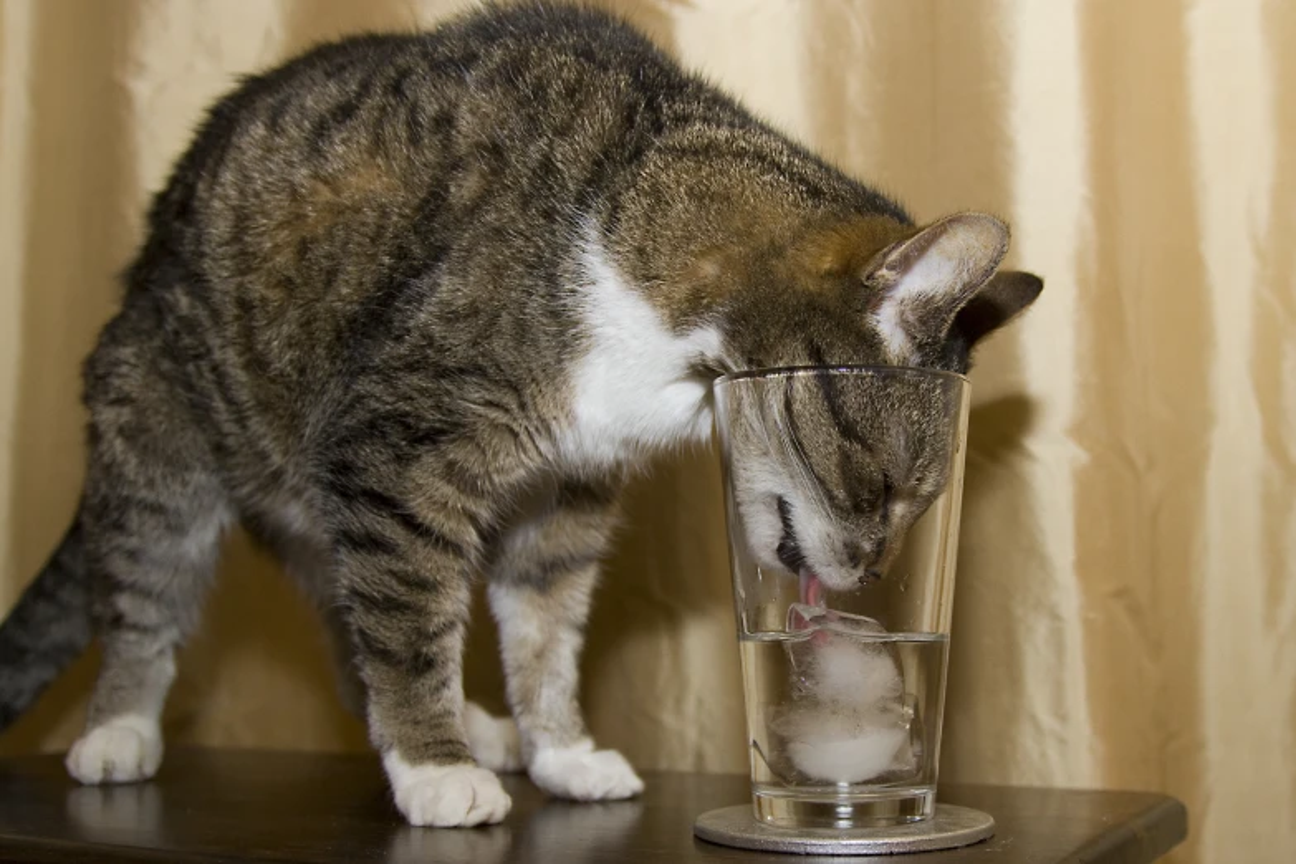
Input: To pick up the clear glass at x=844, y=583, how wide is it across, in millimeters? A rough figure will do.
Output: 73 millimeters
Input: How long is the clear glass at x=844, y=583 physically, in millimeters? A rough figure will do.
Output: 155 millimeters
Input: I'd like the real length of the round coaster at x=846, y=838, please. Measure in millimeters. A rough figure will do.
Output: 99 millimeters
